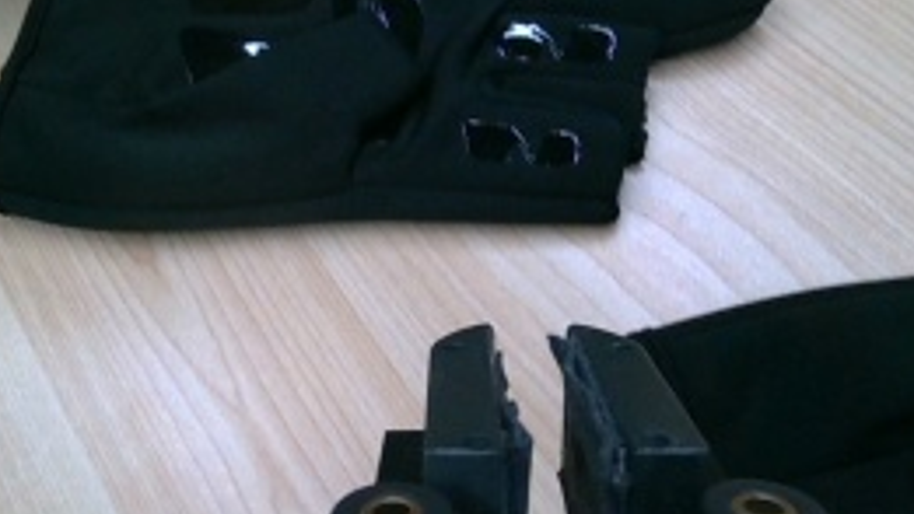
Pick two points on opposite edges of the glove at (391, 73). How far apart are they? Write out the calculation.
Real size ≈ 18.2 cm
Opposite edges: (0, 77), (644, 71)
Size in pixels = sqrt((644 - 0)^2 + (77 - 71)^2) = 644 px
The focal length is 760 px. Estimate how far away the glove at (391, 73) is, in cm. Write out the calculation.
Depth = focal length * real size / size in pixels = 760 * 18.2 / 644 = 21.5 cm
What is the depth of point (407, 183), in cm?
19.5
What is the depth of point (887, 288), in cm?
17.1
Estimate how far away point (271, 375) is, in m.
0.193
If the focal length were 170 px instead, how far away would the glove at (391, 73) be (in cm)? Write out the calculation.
Depth = focal length * real size / size in pixels = 170 * 18.2 / 644 = 4.8 cm
